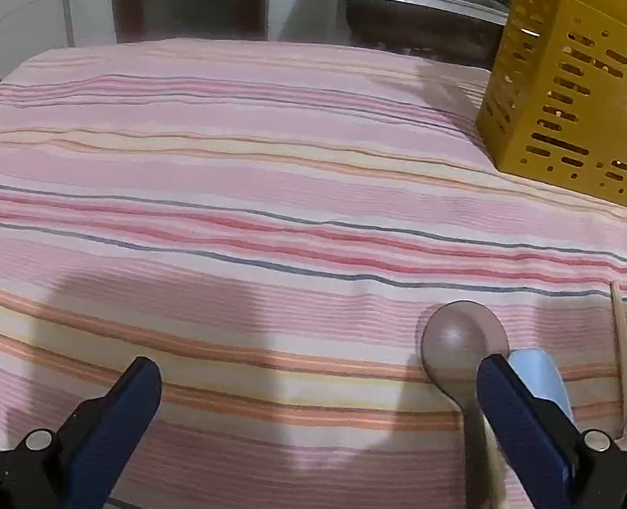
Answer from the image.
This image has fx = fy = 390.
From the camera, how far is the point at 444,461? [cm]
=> That's 11.3 centimeters.
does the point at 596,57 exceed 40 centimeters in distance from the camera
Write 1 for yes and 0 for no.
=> 0
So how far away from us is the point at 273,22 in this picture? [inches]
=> 50.8 inches, roughly.
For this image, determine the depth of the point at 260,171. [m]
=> The point at 260,171 sits about 0.204 meters away.
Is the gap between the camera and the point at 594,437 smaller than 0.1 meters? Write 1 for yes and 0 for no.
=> 1
